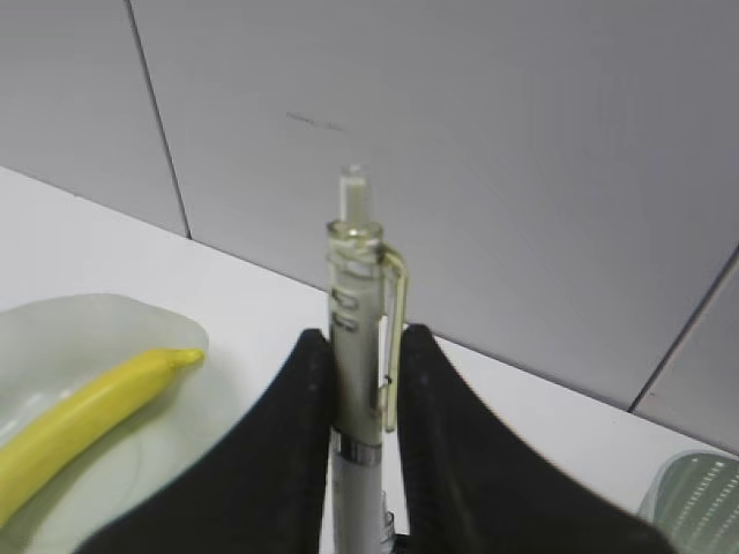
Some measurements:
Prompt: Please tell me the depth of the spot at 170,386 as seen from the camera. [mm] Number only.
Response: 351

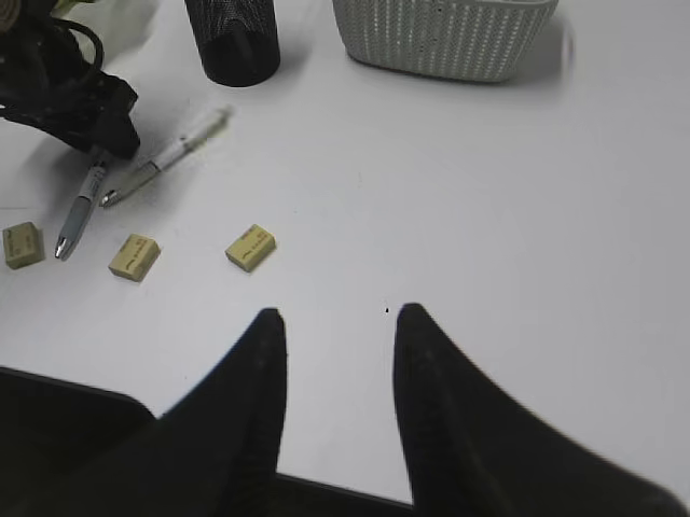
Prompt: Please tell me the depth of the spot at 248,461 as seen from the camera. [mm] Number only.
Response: 76

